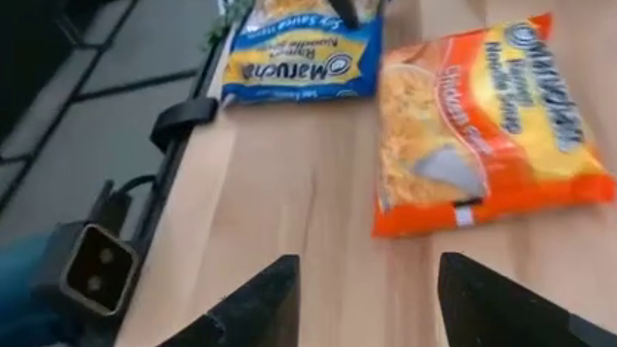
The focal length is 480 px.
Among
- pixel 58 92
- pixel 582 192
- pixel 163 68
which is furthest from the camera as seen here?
pixel 58 92

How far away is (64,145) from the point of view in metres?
2.064

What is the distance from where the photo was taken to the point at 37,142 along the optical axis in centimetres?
216.5

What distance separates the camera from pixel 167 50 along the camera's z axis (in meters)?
2.307

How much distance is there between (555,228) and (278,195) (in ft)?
0.520

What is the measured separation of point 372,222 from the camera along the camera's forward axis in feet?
0.863

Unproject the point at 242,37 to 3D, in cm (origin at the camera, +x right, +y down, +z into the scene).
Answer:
(-5.2, -10.8, 38.6)

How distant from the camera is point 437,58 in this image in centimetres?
28.1

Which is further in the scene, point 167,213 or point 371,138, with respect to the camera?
point 167,213

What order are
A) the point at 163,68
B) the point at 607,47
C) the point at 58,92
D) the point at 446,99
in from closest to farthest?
the point at 446,99
the point at 607,47
the point at 163,68
the point at 58,92

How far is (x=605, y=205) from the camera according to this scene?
221 millimetres

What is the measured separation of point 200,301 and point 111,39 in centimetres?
269.4

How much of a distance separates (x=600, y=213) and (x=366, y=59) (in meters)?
0.172

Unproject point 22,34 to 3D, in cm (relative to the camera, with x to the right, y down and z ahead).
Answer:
(-141.8, -68.9, 242.8)

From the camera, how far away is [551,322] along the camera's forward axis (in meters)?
0.069

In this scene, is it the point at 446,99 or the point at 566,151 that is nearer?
the point at 566,151

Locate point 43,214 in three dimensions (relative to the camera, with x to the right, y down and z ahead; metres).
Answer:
(-0.978, 0.154, 1.784)

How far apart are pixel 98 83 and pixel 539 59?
94.85 inches

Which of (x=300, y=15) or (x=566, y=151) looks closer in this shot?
(x=566, y=151)

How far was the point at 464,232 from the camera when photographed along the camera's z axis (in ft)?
0.784

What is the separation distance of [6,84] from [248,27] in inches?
93.57

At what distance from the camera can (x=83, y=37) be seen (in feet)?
9.063

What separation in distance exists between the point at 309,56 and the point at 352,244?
0.498ft
